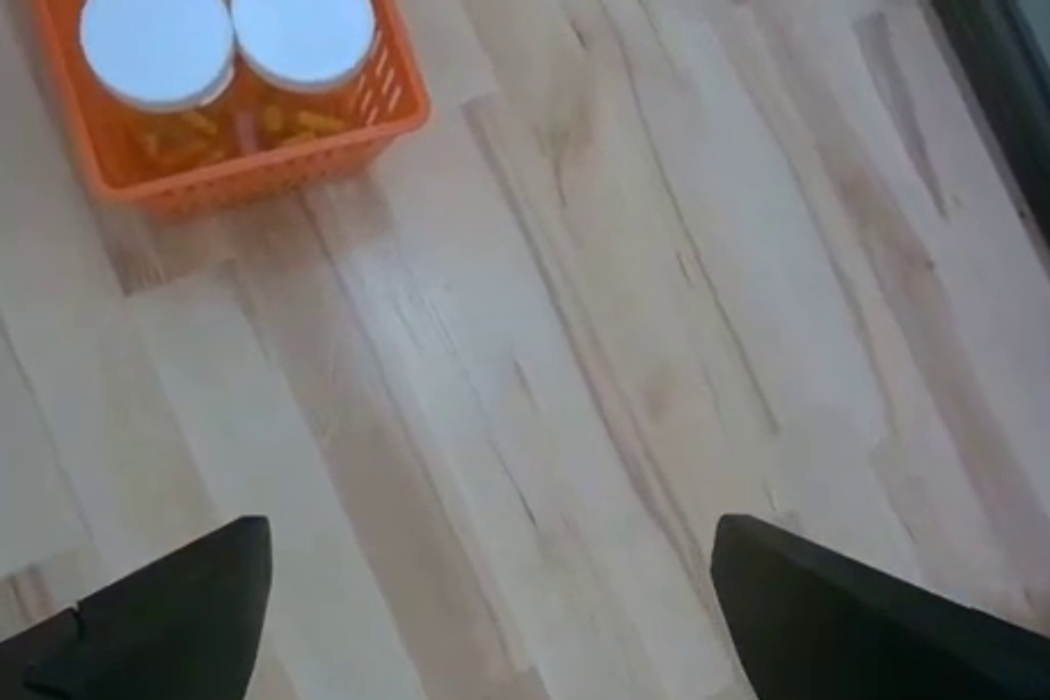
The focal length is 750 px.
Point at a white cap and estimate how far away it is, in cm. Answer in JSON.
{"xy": [154, 42], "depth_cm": 22.4}
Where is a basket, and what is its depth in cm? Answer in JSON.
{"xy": [179, 181], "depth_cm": 23.3}
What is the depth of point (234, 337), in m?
0.287
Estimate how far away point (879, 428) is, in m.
0.329
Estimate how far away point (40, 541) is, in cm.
26.7
